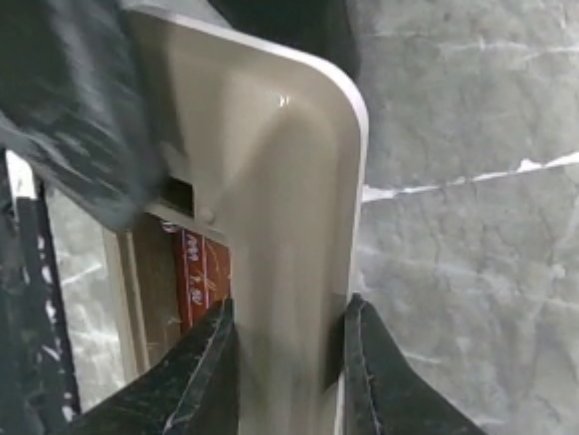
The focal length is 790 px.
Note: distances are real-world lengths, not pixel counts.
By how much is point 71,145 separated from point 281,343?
0.157 ft

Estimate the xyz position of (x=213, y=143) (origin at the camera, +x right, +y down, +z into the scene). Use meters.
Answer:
(-0.011, -0.011, 0.114)

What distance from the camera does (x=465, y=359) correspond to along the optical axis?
0.815 feet

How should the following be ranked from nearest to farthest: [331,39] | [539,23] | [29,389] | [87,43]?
[87,43]
[331,39]
[539,23]
[29,389]

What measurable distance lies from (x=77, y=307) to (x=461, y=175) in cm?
14.6

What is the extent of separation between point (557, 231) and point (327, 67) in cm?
15.2

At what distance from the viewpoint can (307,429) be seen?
0.465 ft

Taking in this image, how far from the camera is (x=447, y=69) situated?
0.815 ft

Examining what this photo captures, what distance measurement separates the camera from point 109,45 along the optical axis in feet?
0.310

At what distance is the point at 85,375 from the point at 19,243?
55 mm

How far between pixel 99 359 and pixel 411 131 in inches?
5.46

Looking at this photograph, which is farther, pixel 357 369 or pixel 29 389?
pixel 29 389

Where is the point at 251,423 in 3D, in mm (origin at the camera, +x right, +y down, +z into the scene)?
(-7, 37, 142)

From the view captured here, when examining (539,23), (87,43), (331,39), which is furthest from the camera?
(539,23)

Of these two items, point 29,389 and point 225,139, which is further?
point 29,389

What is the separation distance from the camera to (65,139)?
10.3 cm

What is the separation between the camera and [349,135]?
11.0 cm

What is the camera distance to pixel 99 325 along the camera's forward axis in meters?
0.287

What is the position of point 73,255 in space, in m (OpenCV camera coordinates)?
(-0.079, 0.014, 0.290)

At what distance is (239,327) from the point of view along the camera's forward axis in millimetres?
130

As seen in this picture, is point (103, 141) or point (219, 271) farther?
point (219, 271)

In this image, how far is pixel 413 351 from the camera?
253 millimetres
